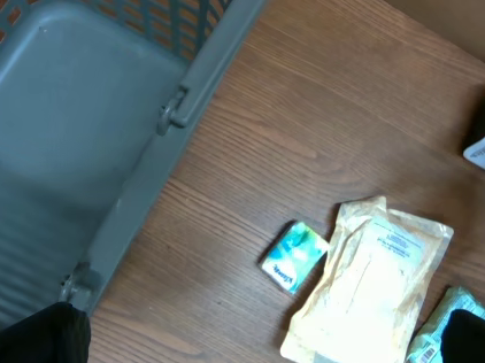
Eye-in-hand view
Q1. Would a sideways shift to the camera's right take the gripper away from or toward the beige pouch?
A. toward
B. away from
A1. A.

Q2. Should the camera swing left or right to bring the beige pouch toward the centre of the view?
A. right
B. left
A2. A.

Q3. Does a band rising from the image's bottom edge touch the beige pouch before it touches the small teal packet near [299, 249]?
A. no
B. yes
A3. B.

